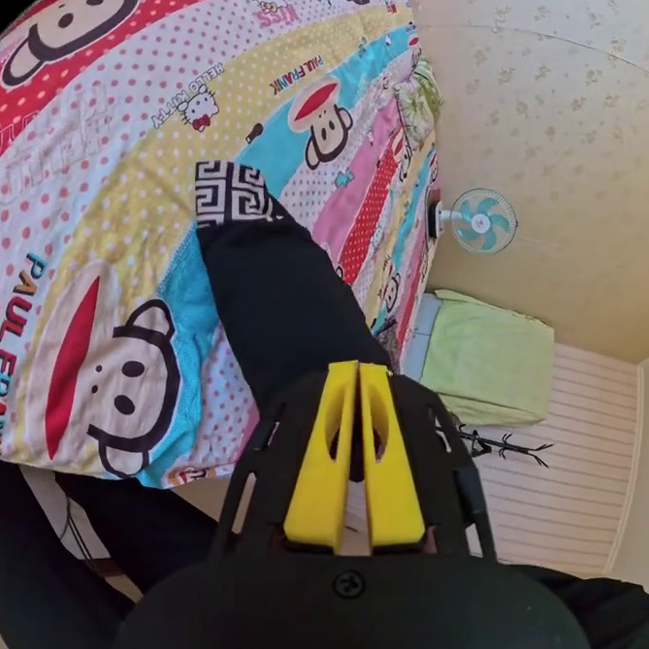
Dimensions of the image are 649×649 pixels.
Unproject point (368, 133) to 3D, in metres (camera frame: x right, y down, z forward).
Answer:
(0.103, -0.548, 0.682)

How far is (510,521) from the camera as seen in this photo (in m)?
1.670

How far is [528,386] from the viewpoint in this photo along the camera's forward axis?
1908mm

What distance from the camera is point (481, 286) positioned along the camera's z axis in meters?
2.213

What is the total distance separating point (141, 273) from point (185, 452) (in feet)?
0.742

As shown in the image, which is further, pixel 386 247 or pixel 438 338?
pixel 438 338

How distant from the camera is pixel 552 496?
1.615 metres

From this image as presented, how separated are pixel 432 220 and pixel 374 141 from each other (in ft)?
2.900

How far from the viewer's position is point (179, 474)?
12.08 inches

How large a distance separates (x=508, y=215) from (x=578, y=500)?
2.636 meters

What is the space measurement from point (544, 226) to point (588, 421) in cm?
199.1

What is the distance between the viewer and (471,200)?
1.359m

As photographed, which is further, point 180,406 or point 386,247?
point 386,247

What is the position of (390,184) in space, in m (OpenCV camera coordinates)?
(0.212, -0.491, 0.882)

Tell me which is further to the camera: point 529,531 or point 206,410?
point 529,531

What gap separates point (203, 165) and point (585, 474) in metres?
3.302

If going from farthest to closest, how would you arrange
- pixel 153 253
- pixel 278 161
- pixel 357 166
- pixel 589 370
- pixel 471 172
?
pixel 589 370 > pixel 471 172 > pixel 357 166 > pixel 278 161 > pixel 153 253

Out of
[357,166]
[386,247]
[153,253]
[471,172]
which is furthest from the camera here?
[471,172]

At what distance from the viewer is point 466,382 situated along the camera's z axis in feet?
6.752

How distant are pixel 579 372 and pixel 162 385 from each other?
3.303m

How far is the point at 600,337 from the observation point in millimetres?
1830

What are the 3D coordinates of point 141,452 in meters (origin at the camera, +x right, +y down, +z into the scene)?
(-0.219, 0.136, 0.259)

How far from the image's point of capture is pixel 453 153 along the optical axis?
1353 millimetres
